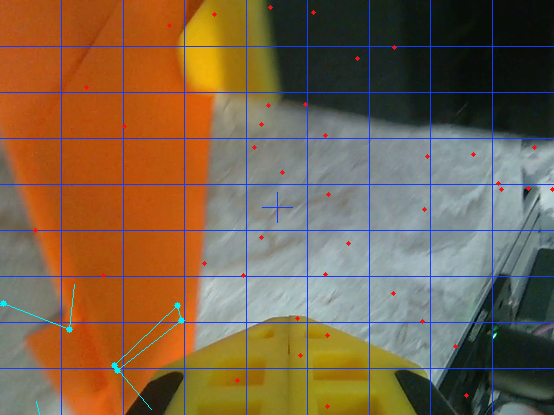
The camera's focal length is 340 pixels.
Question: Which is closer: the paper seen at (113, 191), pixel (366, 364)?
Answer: pixel (366, 364)

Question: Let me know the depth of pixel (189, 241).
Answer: about 4 inches

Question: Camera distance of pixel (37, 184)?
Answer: about 3 inches

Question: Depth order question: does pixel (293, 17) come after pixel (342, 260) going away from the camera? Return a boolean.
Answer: false

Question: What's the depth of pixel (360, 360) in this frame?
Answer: about 3 inches

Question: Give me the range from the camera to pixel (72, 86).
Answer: about 3 inches

